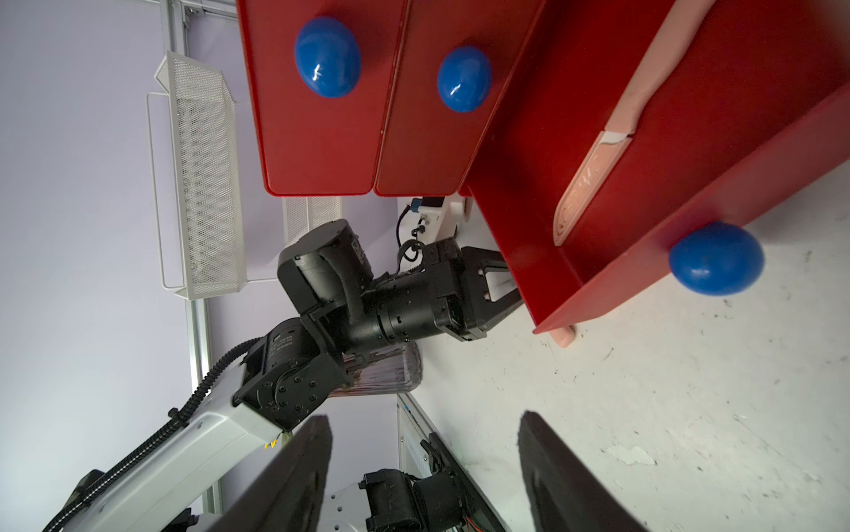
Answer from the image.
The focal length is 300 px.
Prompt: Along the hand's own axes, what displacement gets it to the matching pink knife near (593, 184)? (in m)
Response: right by 0.122, up by 0.038 and forward by 0.151

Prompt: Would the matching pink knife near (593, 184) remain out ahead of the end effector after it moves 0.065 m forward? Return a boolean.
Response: True

